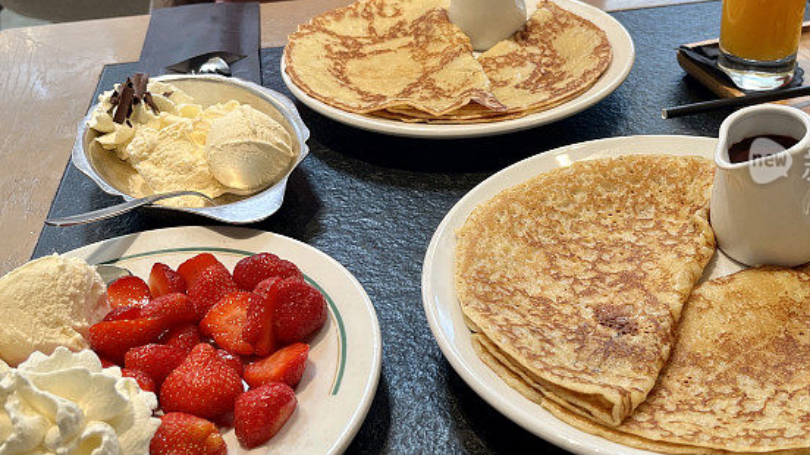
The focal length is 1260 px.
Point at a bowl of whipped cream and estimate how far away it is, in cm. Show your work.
Pixel: (192, 144)
Endpoints: (78, 132), (307, 153)
Size in the image = sqrt((307 - 78)^2 + (153 - 132)^2) = 230 px
Real size: about 13.2 cm
Depth = focal length * real size / size in the image = 1260 * 13.2 / 230 = 72.3 cm
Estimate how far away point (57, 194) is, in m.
0.744
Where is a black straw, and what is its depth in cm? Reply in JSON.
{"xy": [776, 94], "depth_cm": 79.8}
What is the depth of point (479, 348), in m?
0.585
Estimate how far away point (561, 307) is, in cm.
62.1
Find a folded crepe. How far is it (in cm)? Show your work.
Pixel: (587, 276)
Endpoints: (514, 373), (678, 159)
Size in the image = sqrt((678 - 514)^2 + (373 - 159)^2) = 270 px
Real size: about 13.7 cm
Depth = focal length * real size / size in the image = 1260 * 13.7 / 270 = 63.9 cm
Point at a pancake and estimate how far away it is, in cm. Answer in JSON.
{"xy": [794, 354], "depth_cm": 58.8}
